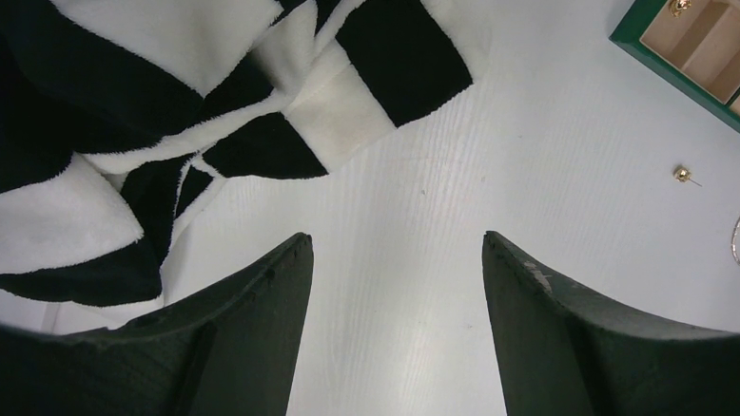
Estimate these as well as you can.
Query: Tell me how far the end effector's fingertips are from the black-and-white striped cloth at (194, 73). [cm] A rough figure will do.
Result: 10 cm
